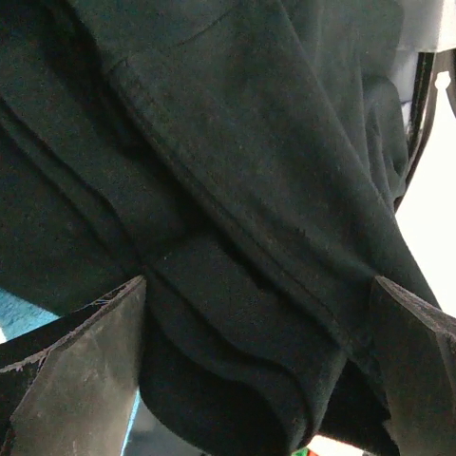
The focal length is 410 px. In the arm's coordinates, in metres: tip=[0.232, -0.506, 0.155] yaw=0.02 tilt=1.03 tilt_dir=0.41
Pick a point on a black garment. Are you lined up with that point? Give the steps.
Black garment: pixel (235, 161)
Spot straight below the gripper: (260, 279)
Error right in the image ≈ -0.001 m
Error up in the image ≈ 0.044 m
Image right, in the arm's axes = (cos(yaw), sin(yaw)) = (cos(0.02), sin(0.02)) = (1.000, 0.020)
Image up, in the arm's axes = (-sin(yaw), cos(yaw)) = (-0.020, 1.000)
Move = error right · image right + error up · image up = -0.001 · (1.000, 0.020) + 0.044 · (-0.020, 1.000) = (-0.002, 0.044) m
Goal = tip + move = (0.232, -0.506) + (-0.002, 0.044) = (0.230, -0.462) m
Distance to move = √((-0.002)² + 0.044²) = 0.044 m
Lined up (within 0.02 m)? 0.044 ≥ 0.02, so no
